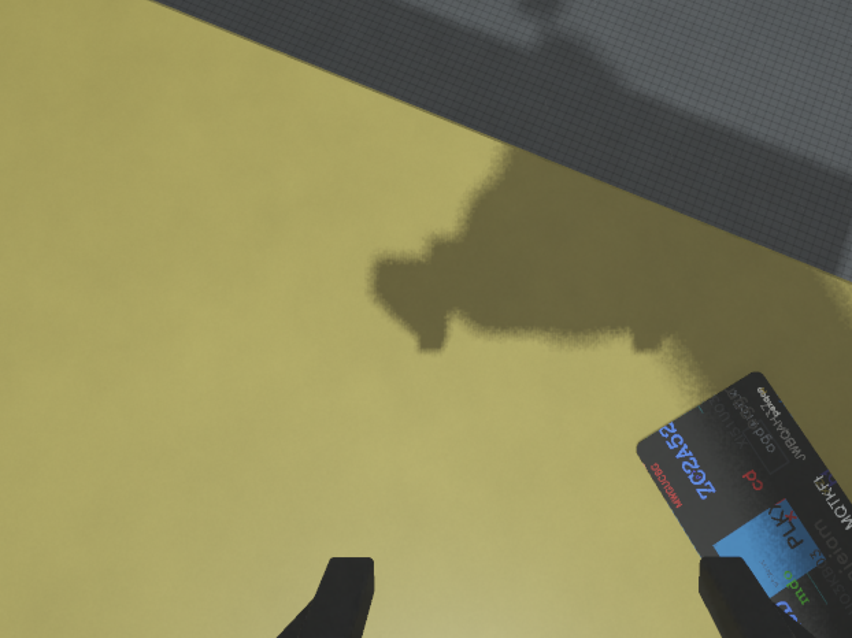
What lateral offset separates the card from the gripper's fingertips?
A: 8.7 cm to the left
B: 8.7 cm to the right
B
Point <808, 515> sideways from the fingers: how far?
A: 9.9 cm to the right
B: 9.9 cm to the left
A
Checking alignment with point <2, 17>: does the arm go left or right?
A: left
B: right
A
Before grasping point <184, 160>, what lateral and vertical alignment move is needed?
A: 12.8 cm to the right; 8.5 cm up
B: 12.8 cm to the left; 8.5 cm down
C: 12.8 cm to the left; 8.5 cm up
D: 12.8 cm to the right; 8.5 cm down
C
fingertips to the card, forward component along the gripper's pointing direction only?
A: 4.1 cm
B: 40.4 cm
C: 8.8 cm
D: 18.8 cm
C
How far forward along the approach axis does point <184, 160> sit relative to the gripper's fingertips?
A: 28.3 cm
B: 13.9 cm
B
